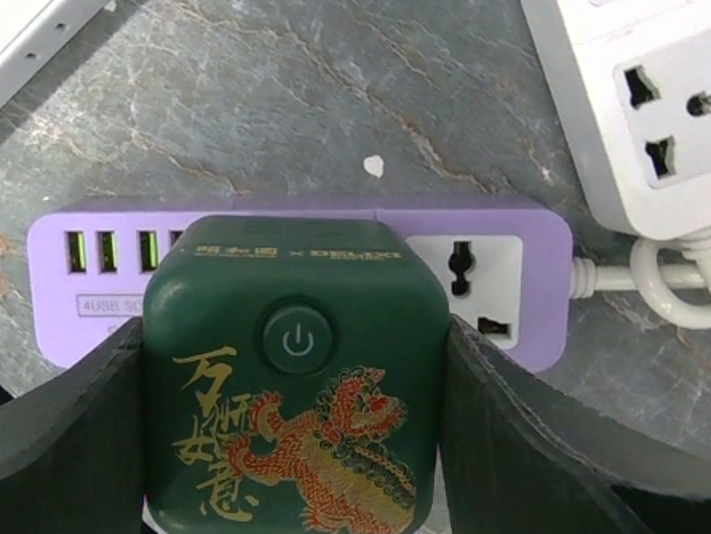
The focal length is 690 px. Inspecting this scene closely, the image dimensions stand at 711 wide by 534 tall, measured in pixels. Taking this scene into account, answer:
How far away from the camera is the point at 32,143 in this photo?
0.722 feet

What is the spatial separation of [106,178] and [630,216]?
0.525ft

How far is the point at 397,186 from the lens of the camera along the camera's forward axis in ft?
0.74

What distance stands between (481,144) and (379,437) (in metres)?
0.12

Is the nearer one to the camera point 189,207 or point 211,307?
point 211,307

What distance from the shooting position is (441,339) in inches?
5.07

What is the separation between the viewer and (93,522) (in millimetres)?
90

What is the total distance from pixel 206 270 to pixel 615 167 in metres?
0.12

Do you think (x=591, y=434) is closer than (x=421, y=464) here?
Yes

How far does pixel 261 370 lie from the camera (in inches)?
4.92

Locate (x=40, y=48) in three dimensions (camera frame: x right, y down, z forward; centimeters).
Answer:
(-9.5, -6.6, 19.9)

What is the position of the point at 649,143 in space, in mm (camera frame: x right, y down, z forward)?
(77, -33, 186)

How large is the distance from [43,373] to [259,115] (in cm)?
11.9

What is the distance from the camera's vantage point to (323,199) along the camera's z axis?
0.21 m

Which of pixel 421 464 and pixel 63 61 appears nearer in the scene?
pixel 421 464

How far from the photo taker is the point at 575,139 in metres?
0.20

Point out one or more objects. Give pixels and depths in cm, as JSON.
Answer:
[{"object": "green cube", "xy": [285, 424], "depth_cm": 12.8}, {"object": "purple strip", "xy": [499, 272], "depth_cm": 20.1}]

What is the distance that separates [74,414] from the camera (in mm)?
88
